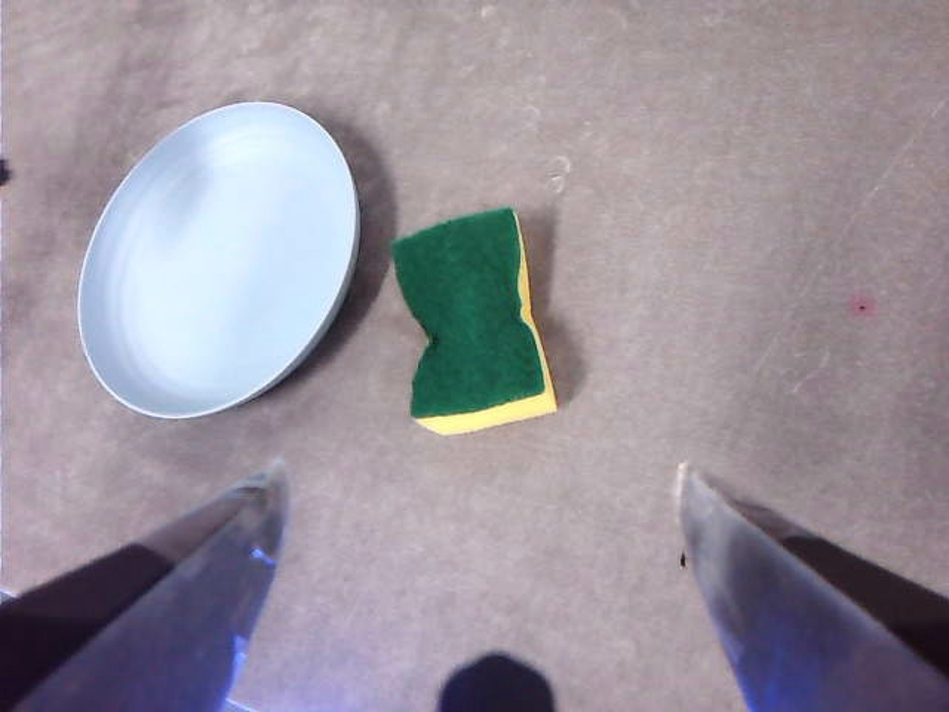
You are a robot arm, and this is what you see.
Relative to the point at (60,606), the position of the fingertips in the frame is higher.
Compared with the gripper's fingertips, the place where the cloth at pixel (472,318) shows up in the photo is higher.
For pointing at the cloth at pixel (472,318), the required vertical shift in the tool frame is down.
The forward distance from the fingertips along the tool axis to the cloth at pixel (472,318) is 188 millimeters.
